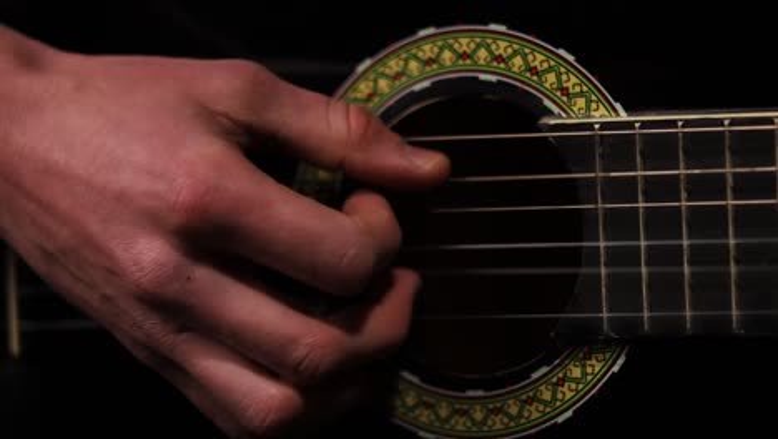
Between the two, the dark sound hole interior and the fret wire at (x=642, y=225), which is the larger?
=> dark sound hole interior
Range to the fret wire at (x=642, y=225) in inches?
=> 12.9
